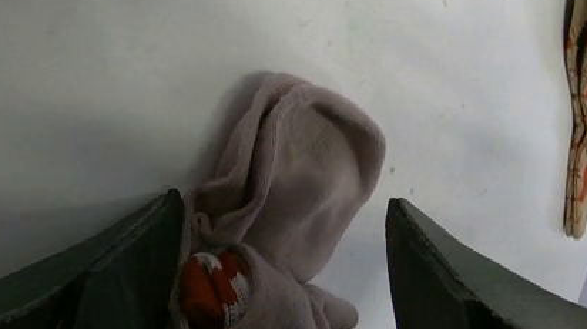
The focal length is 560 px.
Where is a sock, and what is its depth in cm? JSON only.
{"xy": [214, 288], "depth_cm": 13.6}
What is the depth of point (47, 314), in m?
0.075
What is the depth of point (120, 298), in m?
0.104
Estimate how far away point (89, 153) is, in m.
0.129
